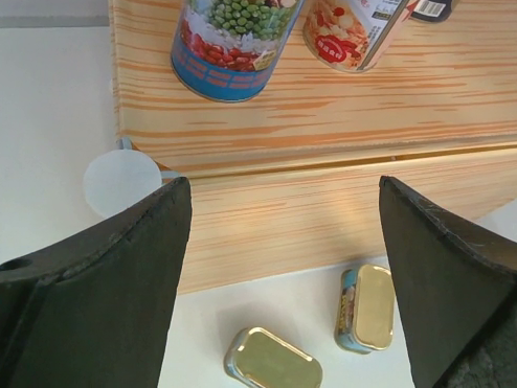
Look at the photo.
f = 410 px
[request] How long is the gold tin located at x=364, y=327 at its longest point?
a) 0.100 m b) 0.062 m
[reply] a)
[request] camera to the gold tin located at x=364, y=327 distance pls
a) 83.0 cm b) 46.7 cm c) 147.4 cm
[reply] b)
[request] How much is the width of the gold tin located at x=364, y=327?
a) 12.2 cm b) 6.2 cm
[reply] b)
